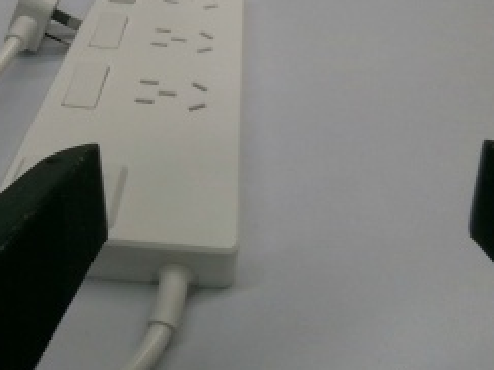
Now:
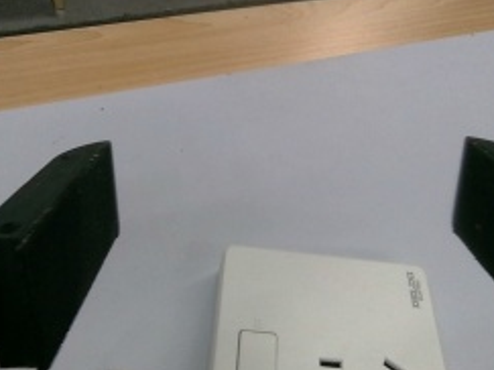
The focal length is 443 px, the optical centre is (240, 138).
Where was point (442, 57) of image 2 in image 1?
out of view
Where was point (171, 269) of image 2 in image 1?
out of view
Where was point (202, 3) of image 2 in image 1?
out of view
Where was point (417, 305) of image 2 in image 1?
out of view
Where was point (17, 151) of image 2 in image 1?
out of view
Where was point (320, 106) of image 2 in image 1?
out of view
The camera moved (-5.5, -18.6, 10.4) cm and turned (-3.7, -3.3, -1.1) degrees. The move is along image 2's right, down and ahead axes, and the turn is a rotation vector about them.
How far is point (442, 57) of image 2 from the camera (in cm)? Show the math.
Match in image 1: out of view, so can't triangulate
Depth by eye ≈ 32.2 cm
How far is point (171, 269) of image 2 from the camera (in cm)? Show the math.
Match in image 1: out of view, so can't triangulate
Depth by eye ≈ 20.0 cm
